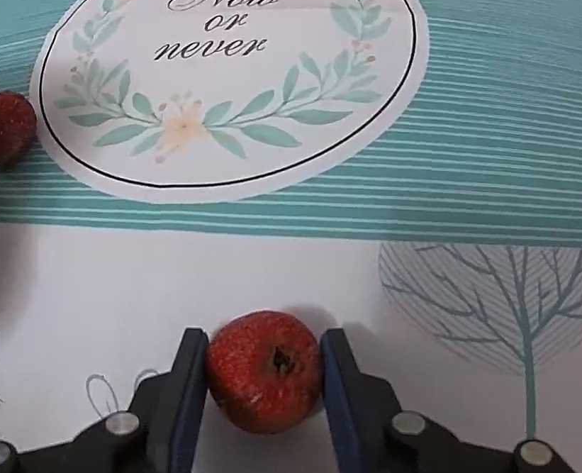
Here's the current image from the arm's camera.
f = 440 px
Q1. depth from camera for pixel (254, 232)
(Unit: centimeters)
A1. The camera is 14.8cm from pixel (254, 232).

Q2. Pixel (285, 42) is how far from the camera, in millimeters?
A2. Roughly 184mm.

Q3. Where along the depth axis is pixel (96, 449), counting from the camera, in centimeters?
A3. Its depth is about 6.6cm.

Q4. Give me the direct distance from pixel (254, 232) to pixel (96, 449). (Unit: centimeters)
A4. They're about 9.4cm apart.

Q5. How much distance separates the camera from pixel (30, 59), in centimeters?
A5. 19.6cm from the camera.

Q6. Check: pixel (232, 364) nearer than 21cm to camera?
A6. Yes.

